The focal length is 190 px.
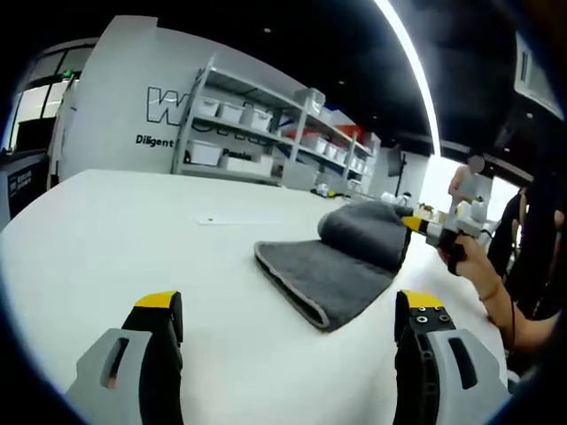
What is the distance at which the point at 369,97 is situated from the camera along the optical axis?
3.022m

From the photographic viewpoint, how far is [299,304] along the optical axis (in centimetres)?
18.3

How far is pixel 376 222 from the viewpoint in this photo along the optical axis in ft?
1.121

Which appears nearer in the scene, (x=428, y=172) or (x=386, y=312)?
(x=386, y=312)

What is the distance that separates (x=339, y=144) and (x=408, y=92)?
2.203 metres

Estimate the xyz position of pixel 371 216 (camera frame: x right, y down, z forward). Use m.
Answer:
(0.170, 0.010, 0.352)

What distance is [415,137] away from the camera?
4060 millimetres

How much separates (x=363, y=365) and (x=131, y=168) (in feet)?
8.810

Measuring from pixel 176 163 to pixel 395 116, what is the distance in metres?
4.411

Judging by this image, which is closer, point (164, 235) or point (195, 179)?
point (164, 235)

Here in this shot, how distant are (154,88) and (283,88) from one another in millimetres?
2130

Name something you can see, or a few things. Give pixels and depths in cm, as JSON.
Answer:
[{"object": "white table", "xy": [133, 240], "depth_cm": 19.8}]

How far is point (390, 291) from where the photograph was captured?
243 millimetres

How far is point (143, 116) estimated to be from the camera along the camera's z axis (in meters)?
1.592

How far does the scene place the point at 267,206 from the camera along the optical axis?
0.615 meters

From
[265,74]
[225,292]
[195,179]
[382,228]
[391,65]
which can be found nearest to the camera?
[225,292]

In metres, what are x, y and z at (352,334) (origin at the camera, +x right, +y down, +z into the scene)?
(0.065, 0.122, 0.150)

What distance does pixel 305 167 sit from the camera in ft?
8.191
